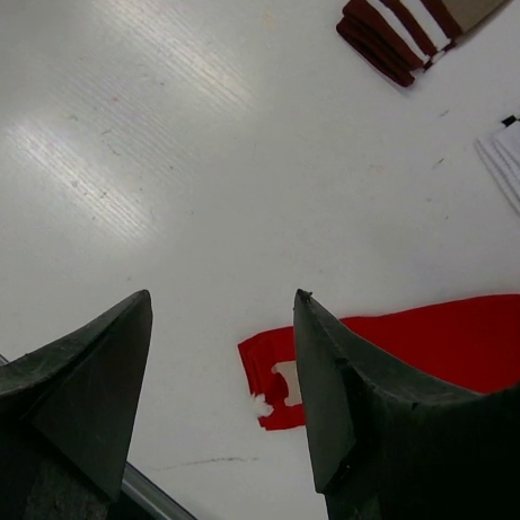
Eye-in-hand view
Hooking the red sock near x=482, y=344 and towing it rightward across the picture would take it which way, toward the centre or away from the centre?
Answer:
Away from the centre.
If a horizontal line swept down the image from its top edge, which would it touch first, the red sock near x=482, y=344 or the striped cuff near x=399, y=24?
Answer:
The striped cuff.
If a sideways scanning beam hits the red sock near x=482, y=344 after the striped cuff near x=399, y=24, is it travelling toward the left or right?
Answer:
Right.
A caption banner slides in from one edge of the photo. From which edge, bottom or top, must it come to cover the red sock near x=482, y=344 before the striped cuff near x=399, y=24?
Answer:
Bottom.
